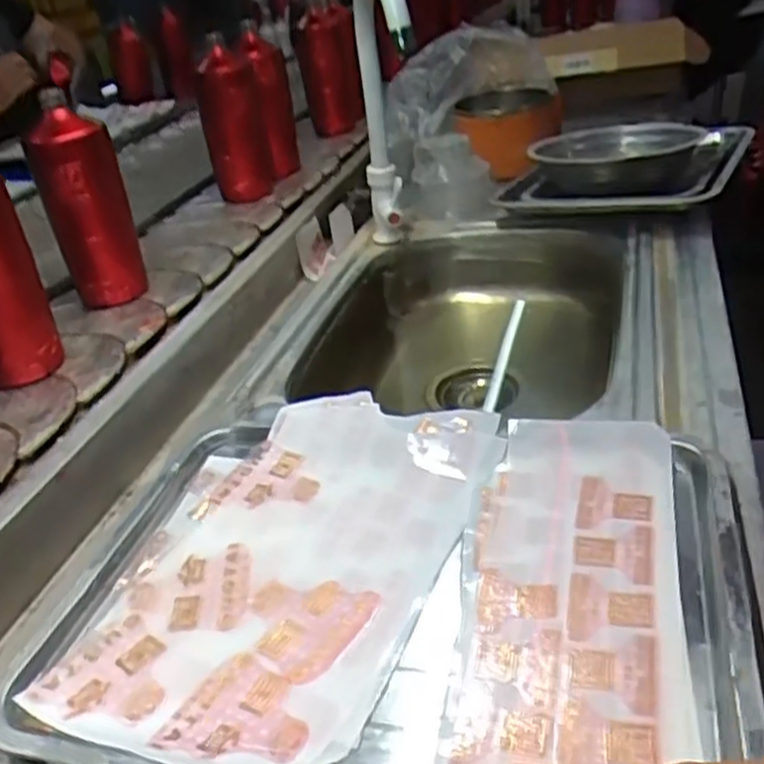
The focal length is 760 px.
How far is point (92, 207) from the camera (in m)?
0.766
